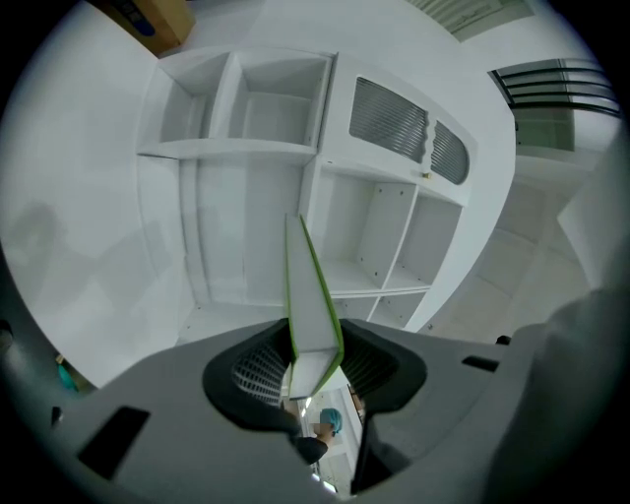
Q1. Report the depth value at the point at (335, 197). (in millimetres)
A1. It's 587 mm away.

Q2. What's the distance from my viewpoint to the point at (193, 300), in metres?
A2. That's 0.605 m.

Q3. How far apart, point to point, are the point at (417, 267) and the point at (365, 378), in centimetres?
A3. The distance is about 80.0 cm.

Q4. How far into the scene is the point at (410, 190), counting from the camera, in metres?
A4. Maybe 0.406 m.

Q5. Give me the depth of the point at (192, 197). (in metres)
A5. It's roughly 0.469 m from the lens.

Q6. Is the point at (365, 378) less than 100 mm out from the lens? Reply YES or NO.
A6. YES

